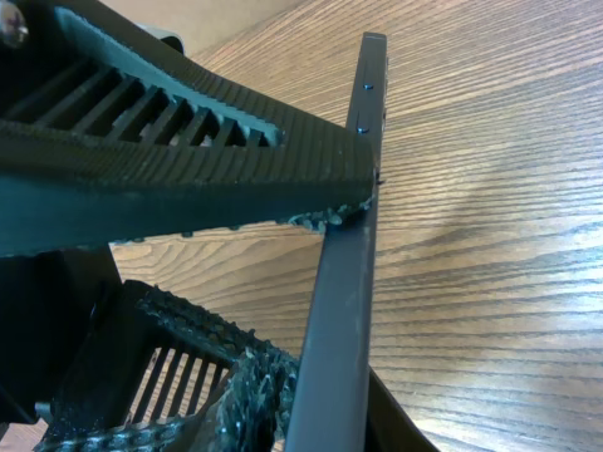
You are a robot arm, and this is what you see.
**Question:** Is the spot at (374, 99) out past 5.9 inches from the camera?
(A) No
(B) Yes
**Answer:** (A) No

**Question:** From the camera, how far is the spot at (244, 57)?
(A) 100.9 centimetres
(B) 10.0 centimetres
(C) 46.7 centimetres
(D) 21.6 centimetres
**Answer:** (C) 46.7 centimetres

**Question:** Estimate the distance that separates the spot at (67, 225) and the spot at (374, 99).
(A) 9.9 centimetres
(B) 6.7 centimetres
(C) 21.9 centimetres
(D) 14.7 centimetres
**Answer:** (B) 6.7 centimetres

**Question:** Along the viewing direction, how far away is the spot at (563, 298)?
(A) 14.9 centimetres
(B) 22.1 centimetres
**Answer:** (B) 22.1 centimetres

